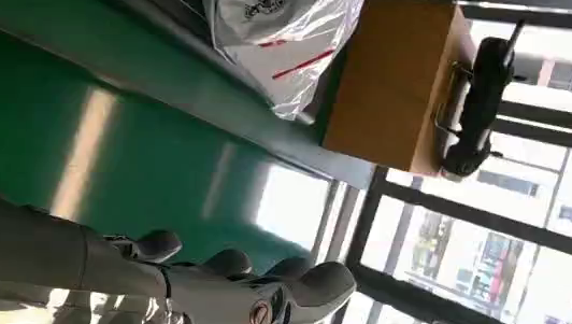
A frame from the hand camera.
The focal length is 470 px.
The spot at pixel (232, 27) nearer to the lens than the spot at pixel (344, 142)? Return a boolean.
True

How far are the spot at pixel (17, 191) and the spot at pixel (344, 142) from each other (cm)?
Roughly 40.6cm

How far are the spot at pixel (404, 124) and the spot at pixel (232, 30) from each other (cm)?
Roughly 34.3cm

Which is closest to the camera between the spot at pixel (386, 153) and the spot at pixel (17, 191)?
The spot at pixel (17, 191)

